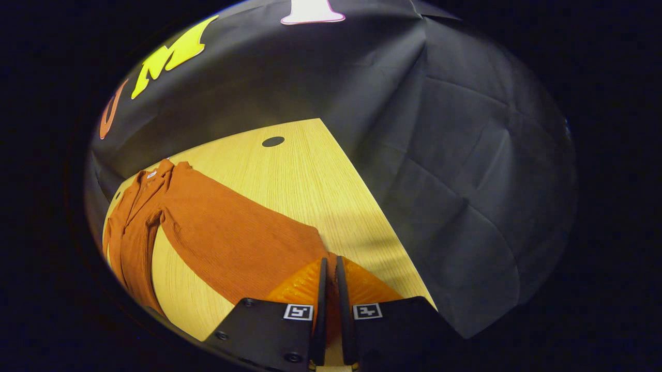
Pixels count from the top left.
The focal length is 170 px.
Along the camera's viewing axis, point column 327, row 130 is 15.7 in out.
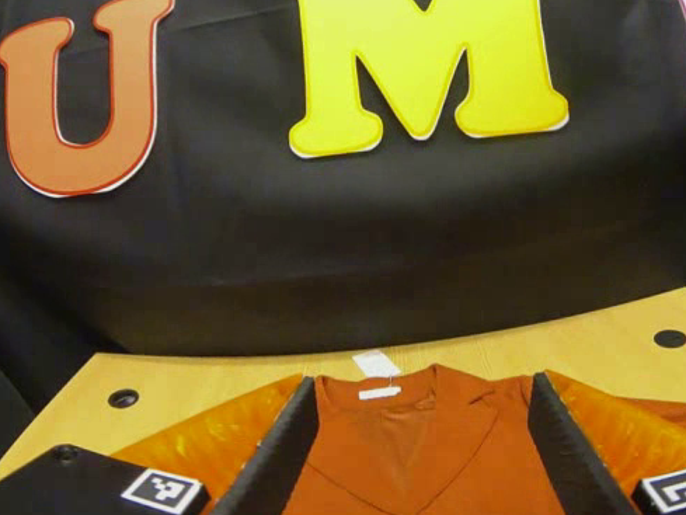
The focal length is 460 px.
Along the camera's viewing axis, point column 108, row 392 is 25.6 in out.
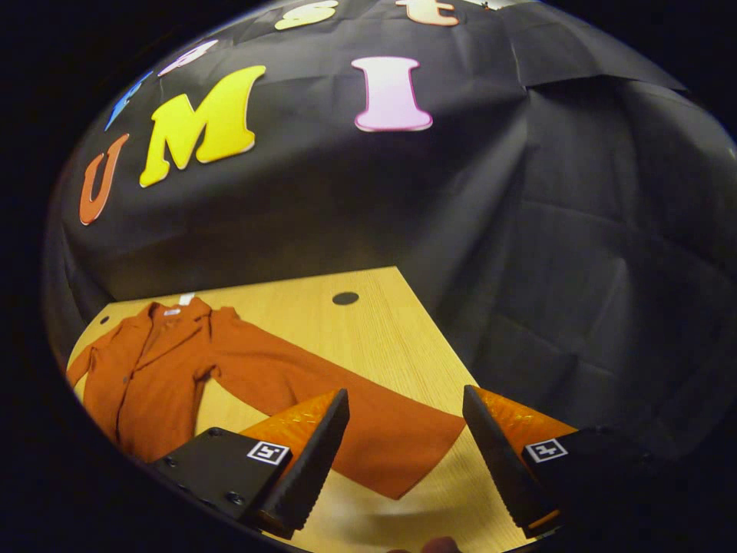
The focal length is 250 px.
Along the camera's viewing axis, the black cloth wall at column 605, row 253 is 13.0 in out.
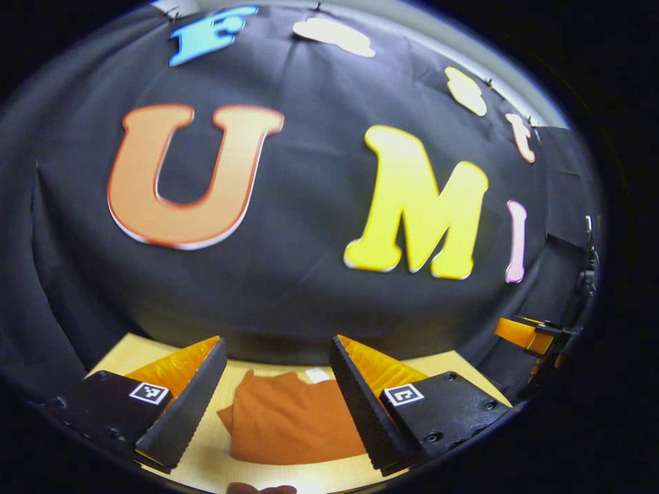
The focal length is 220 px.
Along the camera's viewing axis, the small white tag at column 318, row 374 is 18.6 in out.
